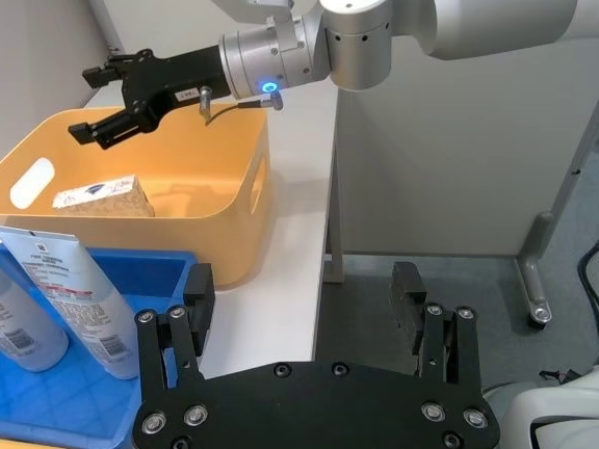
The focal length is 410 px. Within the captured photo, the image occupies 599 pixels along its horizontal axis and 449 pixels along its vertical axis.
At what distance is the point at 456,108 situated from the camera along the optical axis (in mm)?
871

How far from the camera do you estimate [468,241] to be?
1148 mm

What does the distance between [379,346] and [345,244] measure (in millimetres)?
296

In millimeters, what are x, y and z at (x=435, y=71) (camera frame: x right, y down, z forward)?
(268, -303, 817)

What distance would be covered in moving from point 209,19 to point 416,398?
812 mm

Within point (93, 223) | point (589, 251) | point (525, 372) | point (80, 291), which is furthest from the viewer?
point (589, 251)

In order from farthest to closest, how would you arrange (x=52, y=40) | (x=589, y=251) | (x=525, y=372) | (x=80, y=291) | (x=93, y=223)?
(x=589, y=251) → (x=525, y=372) → (x=52, y=40) → (x=93, y=223) → (x=80, y=291)

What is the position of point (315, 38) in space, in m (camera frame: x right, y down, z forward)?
(0.013, -0.151, 0.334)

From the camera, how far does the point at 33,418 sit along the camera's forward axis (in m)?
0.369

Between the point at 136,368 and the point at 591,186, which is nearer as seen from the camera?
the point at 136,368

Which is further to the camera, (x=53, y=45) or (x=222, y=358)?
(x=53, y=45)

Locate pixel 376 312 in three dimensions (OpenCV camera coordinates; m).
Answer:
(0.225, 0.256, 1.193)

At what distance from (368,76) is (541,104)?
670 millimetres

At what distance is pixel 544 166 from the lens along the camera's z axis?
0.959 metres

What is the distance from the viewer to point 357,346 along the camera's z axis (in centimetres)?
112.2

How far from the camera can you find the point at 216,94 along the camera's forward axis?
0.364 metres

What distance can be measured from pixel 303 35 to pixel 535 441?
2.165 ft

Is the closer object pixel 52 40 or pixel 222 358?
pixel 222 358

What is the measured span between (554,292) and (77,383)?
1.249 meters

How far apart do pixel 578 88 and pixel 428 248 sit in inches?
20.62

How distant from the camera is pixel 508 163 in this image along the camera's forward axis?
960mm

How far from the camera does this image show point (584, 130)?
2.907 ft

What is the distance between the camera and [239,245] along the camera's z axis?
41.1 centimetres
